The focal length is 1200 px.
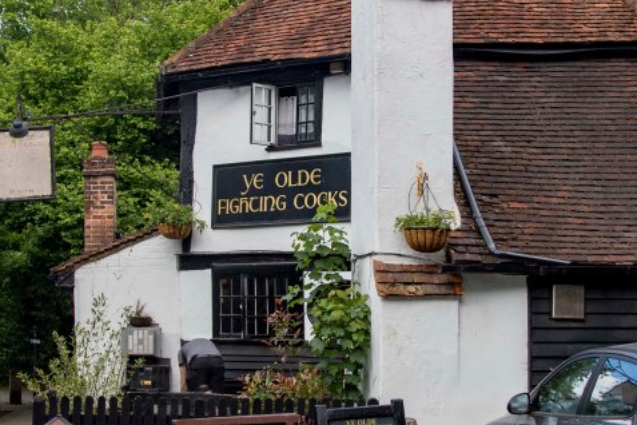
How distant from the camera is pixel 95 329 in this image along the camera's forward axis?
59.5ft

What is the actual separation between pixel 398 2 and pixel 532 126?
3.14 meters

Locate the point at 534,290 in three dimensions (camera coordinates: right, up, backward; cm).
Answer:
(247, -89, -1370)

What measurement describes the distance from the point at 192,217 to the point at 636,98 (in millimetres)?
6577

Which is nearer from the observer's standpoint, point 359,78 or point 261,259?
point 359,78

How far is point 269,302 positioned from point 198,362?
184cm

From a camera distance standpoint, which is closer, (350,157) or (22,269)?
(350,157)

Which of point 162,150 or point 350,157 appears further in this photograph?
point 162,150

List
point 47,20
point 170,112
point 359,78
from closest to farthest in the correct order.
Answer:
point 359,78, point 170,112, point 47,20

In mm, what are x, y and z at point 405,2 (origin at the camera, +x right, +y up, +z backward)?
(980, 2376, -13486)

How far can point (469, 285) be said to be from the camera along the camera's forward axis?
13.4 meters

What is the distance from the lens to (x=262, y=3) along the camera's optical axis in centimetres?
1905

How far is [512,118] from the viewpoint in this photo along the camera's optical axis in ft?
51.7

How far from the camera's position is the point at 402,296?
1297 centimetres

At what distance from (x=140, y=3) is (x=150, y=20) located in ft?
21.2

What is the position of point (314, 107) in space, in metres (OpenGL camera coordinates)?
(-0.06, 1.49, -16.94)

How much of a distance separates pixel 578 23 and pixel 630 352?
381 inches

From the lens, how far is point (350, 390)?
1342cm

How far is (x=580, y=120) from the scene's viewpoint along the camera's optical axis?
15.8m

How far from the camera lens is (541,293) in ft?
45.0

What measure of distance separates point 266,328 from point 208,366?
1.65 meters

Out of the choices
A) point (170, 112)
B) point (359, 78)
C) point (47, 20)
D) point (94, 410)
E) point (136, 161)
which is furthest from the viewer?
point (47, 20)

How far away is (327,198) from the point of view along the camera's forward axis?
16503 mm
